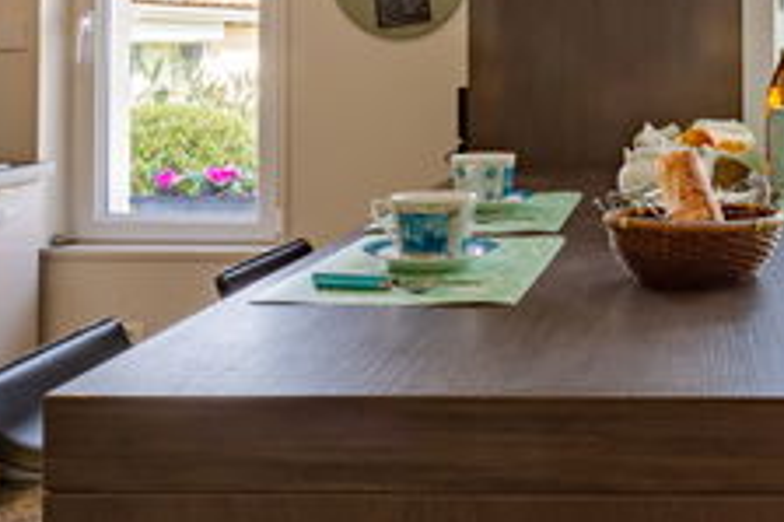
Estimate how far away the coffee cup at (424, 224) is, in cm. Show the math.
Opposite edges: (384, 228), (471, 228)
Real size ≈ 9.0 cm
Size in pixels = 471 − 384 = 87 px
Focal length ≈ 1120 px
Distance = focal length × real size ÷ size in pixels = 1120 × 9.0 ÷ 87 = 115.9 cm
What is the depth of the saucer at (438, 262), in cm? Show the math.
Opposite edges: (360, 249), (499, 250)
Real size ≈ 14.3 cm
Size in pixels = √((499 − 360)² + (250 − 249)²) = 139 px
Distance = focal length × real size ÷ size in pixels = 1120 × 14.3 ÷ 139 = 115.2 cm
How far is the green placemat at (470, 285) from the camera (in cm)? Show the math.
Opposite edges: (259, 287), (535, 284)
Real size ≈ 27.8 cm
Size in pixels = √((535 − 259)² + (287 − 284)²) = 276 px
Distance = focal length × real size ÷ size in pixels = 1120 × 27.8 ÷ 276 = 112.8 cm
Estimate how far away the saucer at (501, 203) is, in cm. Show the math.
Opposite edges: (477, 202), (534, 196)
Real size ≈ 8.4 cm
Size in pixels = √((534 − 477)² + (202 − 196)²) = 57 px
Distance = focal length × real size ÷ size in pixels = 1120 × 8.4 ÷ 57 = 165.1 cm
